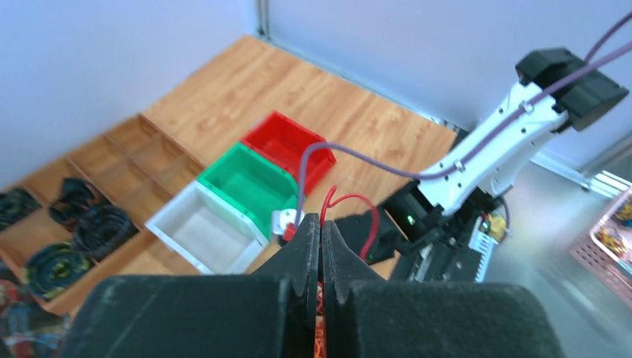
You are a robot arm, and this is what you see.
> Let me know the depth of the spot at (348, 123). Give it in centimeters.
Approximately 84.4 cm.
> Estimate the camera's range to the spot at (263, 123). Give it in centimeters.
Approximately 71.4 cm.
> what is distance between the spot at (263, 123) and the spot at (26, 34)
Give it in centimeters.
Approximately 41.6 cm.
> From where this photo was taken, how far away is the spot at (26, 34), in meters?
Approximately 0.519 m.
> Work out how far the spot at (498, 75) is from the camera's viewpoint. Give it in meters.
Approximately 0.782 m.
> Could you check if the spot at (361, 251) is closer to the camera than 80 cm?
Yes.
